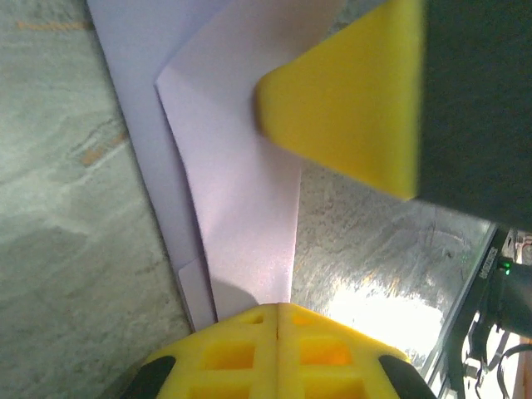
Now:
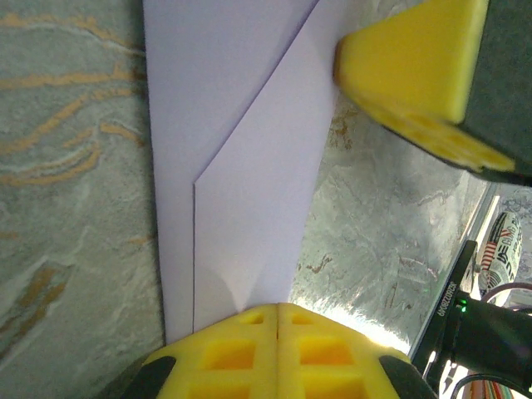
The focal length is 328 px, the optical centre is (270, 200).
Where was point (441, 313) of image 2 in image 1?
[484, 276]
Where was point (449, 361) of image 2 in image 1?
[495, 323]
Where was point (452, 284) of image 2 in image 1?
[493, 249]
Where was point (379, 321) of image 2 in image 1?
[420, 256]
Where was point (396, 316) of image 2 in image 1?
[436, 259]
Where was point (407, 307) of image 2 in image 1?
[448, 255]
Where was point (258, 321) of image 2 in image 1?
on the gripper
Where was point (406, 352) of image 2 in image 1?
[449, 305]
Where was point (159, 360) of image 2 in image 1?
on the gripper
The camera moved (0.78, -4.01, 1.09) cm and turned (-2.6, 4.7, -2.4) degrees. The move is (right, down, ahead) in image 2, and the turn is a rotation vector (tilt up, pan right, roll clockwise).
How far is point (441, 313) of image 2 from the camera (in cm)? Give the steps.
Match in image 1: (484, 276)
Lens distortion: small
Without the rotation = (484, 276) rotated by (2.6, -4.7, 2.4) degrees = (443, 265)
Parallax in y = 265 − 313 = -48 px
Pixels from centre = 265 − 200 = 65 px
Depth = (focal length × move down − pixels from centre × move ahead) ÷ parallax = (328 × (-4.01) − 65 × 1.09) ÷ (-48) = (-1315.28 − 70.85) ÷ (-48) = -1386.13 ÷ (-48) = 28.9 cm
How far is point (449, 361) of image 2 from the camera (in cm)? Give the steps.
Match in image 1: (495, 323)
Lens distortion: small
Without the rotation = (495, 323) rotated by (2.6, -4.7, 2.4) degrees = (450, 309)
Parallax in y = 309 − 361 = -52 px
Pixels from centre = 309 − 200 = 109 px
Depth = (focal length × move down − pixels from centre × move ahead) ÷ parallax = (328 × (-4.01) − 109 × 1.09) ÷ (-52) = (-1315.28 − 118.81) ÷ (-52) = -1434.09 ÷ (-52) = 27.6 cm
